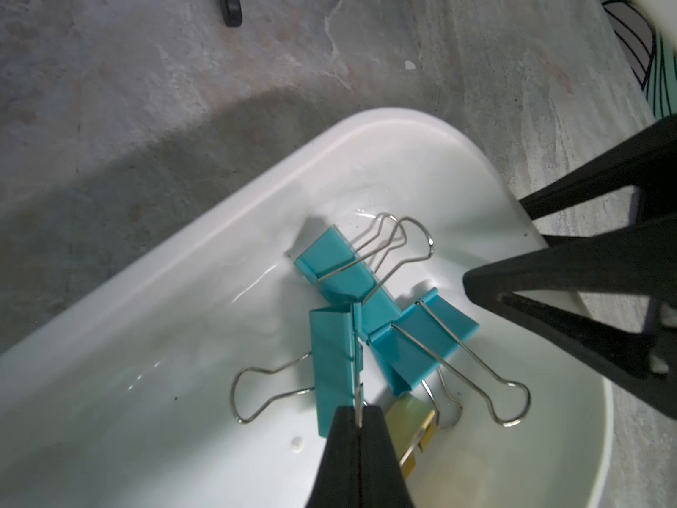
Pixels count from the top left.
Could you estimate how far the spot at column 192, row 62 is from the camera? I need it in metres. ~0.15 metres
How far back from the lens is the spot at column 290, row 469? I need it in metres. ~0.13 metres
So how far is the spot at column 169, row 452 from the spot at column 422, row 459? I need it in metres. ~0.12 metres
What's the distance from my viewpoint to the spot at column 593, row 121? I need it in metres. ~0.26 metres
